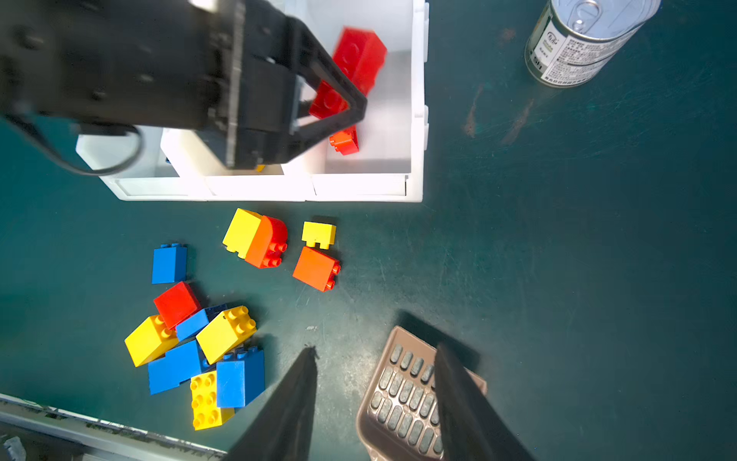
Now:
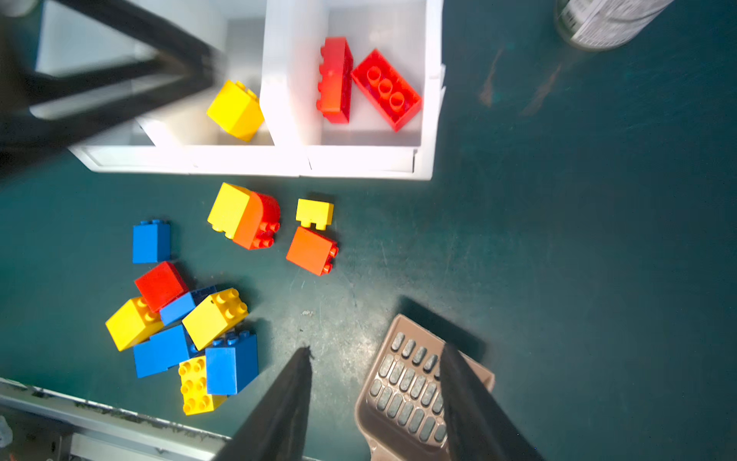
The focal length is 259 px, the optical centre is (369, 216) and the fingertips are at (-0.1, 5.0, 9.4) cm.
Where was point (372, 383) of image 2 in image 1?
[372, 395]
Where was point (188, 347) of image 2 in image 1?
[201, 361]
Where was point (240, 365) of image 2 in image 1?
[249, 378]
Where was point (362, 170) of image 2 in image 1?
[360, 194]
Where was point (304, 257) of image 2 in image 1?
[309, 274]
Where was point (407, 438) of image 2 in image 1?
[407, 450]
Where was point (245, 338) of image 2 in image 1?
[253, 353]
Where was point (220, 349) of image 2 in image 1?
[230, 363]
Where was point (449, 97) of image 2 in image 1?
[435, 131]
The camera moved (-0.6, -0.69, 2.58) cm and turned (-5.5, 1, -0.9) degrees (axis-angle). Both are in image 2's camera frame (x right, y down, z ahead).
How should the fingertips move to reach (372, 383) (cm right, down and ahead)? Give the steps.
Match in image 1: (372, 395)
Lens distortion: small
Without the rotation = (372, 395) rotated by (5.5, -1, 0.9) degrees = (365, 360)
Disparity in y = 360 − 383 = -23 px
Pixels from centre = 360 − 216 = 144 px
Depth = (focal length × move down − pixels from centre × move ahead) ÷ disparity = (259 × (-0.69) − 144 × 2.58) ÷ (-23) = (-178.71 − 371.52) ÷ (-23) = -550.23 ÷ (-23) = 23.9 cm
Right of the camera ≈ 0.2 cm
Down from the camera ≈ 14.4 cm
From the fingertips = (right, down, depth) − fingertips = (0.2, 14.4, 23.9) − (-0.1, 5.0, 9.4) = (0.3, 9.4, 14.5) cm
Between the fingers? no
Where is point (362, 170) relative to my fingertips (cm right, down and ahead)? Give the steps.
Match in image 1: (360, 194)
Lens distortion: small
Without the rotation = (360, 194) rotated by (5.5, -1, 0.9) degrees = (356, 168)
Disparity in x = 356 − 362 = -6 px, too small to triangulate
Depth ≈ 23.4 cm
Right of the camera ≈ -0.7 cm
Down from the camera ≈ -3.9 cm
From the fingertips = (right, down, depth) − fingertips = (-0.7, -3.9, 23.4) − (-0.1, 5.0, 9.4) = (-0.6, -8.9, 14.0) cm
Between the fingers? no
